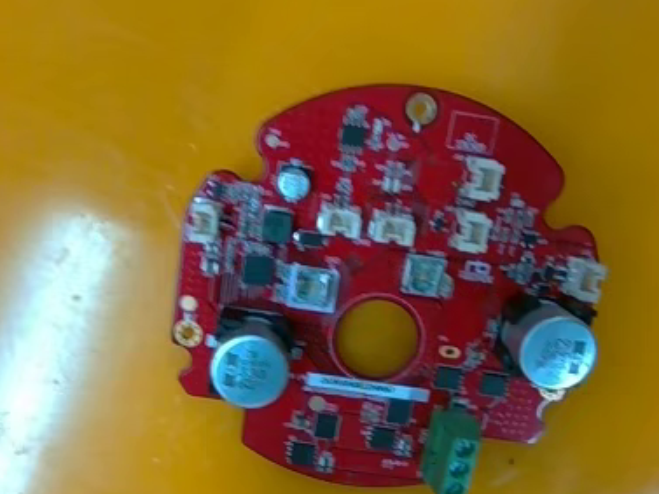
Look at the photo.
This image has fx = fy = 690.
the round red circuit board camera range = 0.150 meters
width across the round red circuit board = 0.089 meters
